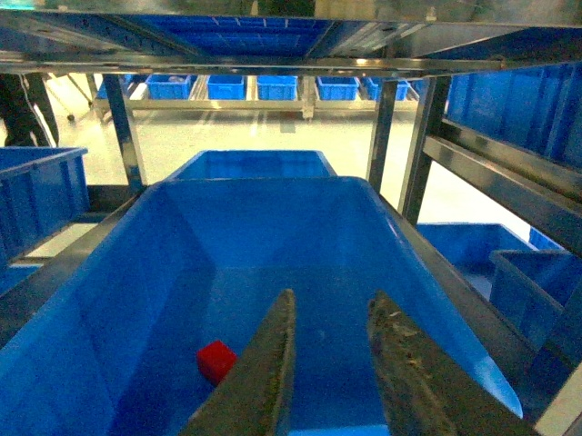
Q1. Compare point (189, 240) with the red block at (216, 361): which one is closer to the camera?
A1. the red block at (216, 361)

Q2. Compare point (125, 226) with point (439, 325): which one is closer to the camera?
A2. point (439, 325)

Q3. Compare point (290, 368) with point (490, 320): which one is closer to the camera?
A3. point (290, 368)

Q4. Give an estimate of the distance between point (439, 325) and point (490, 320). Answer in inches.
A4. 10.5 in

Q5. I need the actual distance from the red block at (216, 361) to point (228, 353), not the on-screen one. Answer in inches.
A5. 0.6 in

Q6. what depth is point (228, 353) at
Answer in inches.
A6. 16.2 in

Q7. Looking at this photo, what's the depth of point (137, 277)? Answer in inches.
A7. 17.0 in

Q8. how far is point (290, 368) from point (137, 277) in real life
Answer in inches.
A8. 15.8 in

